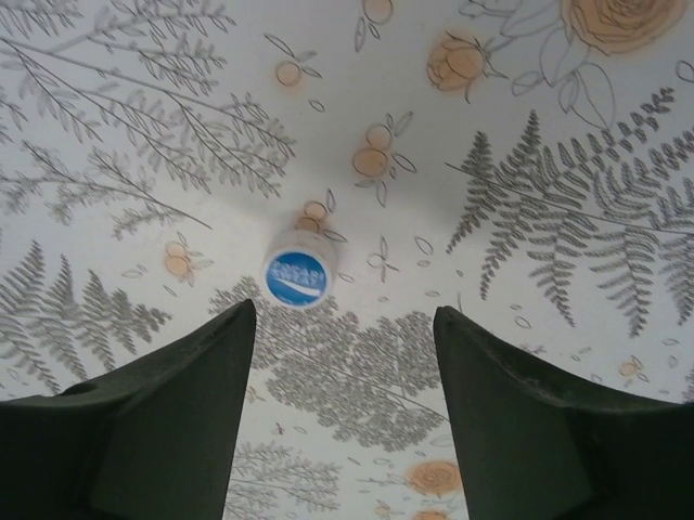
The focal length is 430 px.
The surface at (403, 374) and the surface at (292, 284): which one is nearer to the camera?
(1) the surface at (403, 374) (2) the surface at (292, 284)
(2) the surface at (292, 284)
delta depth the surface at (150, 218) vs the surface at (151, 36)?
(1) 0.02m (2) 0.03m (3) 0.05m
(2) 0.03m
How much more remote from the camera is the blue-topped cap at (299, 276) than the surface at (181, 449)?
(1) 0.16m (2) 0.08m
(2) 0.08m
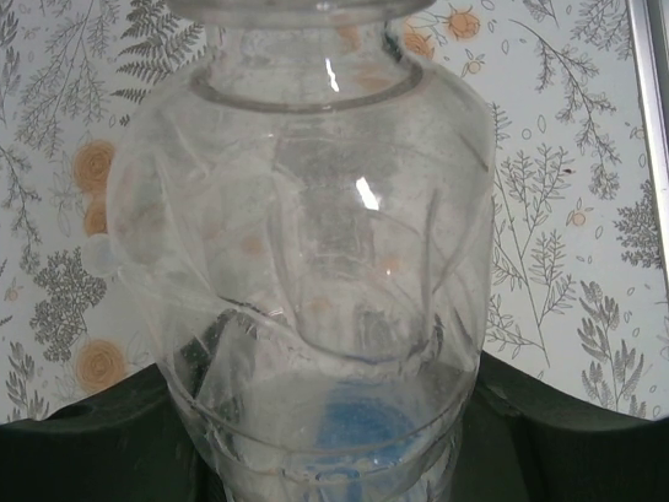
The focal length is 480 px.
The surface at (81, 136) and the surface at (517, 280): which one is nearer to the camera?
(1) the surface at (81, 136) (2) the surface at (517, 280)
(2) the surface at (517, 280)
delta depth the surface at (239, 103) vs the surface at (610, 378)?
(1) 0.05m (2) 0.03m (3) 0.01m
(1) 0.05m
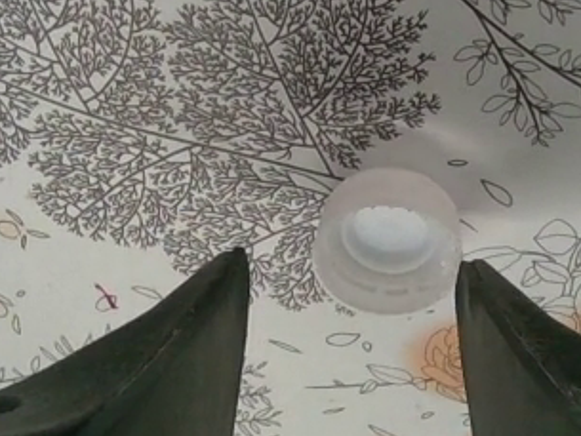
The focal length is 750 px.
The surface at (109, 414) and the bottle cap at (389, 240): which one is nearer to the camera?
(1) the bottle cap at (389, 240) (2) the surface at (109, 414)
(2) the surface at (109, 414)
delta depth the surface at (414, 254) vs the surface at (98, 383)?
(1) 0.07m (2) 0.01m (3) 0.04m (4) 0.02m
(1) 0.07m
